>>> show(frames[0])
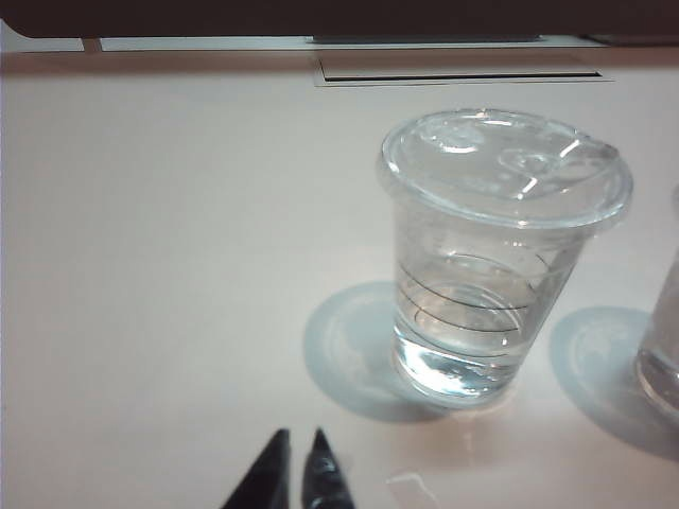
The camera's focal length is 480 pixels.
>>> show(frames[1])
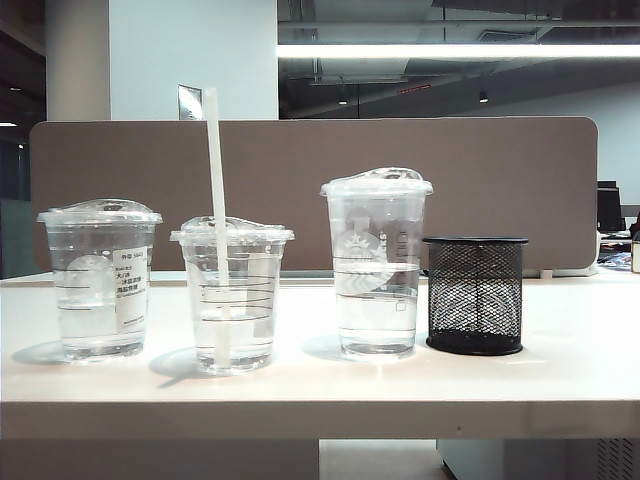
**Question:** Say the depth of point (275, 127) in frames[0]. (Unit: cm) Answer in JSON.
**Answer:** {"answer_cm": 50.2}

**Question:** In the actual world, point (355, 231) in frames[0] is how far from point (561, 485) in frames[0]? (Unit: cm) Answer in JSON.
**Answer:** {"answer_cm": 20.9}

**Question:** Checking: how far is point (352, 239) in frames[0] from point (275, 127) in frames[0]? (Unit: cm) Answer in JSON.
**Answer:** {"answer_cm": 20.8}

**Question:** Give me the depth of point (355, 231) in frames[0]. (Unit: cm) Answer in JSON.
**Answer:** {"answer_cm": 36.0}

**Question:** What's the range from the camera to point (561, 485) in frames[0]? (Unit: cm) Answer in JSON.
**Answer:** {"answer_cm": 21.3}

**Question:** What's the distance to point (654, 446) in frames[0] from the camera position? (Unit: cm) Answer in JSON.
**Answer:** {"answer_cm": 22.8}

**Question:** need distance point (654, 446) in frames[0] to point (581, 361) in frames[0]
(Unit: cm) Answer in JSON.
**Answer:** {"answer_cm": 5.4}

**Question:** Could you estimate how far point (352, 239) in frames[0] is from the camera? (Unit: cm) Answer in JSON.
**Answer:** {"answer_cm": 35.2}

